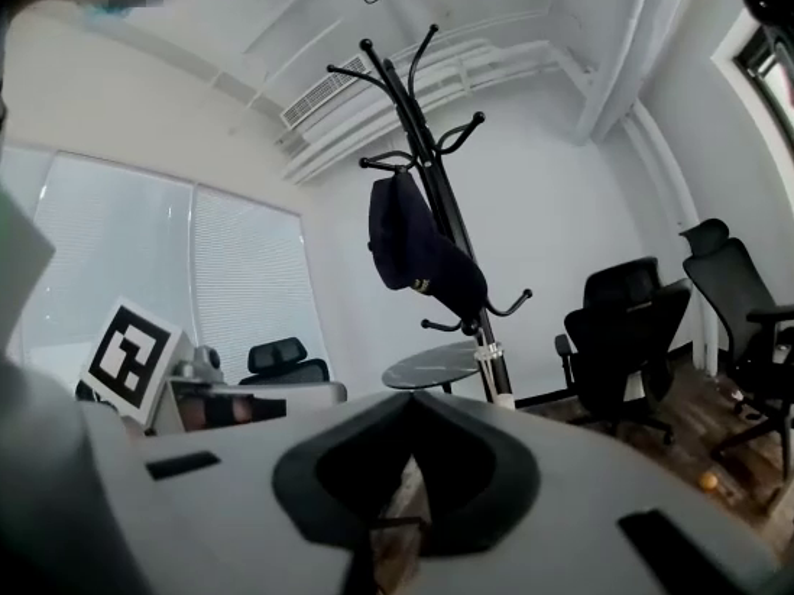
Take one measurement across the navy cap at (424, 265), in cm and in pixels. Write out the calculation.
Actual span: about 29.2 cm
Opposite edges: (371, 193), (473, 332)
Span in pixels = sqrt((473 - 371)^2 + (332 - 193)^2) = 172 px
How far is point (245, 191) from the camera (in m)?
1.638
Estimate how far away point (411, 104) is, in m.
0.383
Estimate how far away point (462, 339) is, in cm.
176.5
